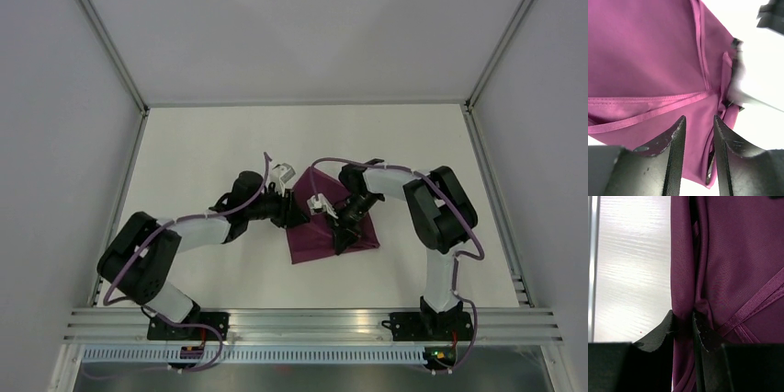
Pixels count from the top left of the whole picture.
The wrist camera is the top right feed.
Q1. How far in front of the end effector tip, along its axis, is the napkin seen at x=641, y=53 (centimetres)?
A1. 10 centimetres.

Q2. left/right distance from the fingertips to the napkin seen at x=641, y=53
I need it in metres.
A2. Left 0.07 metres.

